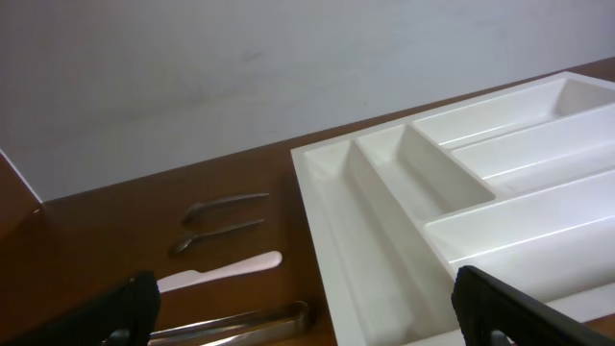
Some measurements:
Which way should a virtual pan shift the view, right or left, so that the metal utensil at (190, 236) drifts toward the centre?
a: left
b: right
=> a: left
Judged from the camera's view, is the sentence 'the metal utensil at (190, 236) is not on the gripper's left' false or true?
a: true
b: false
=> b: false
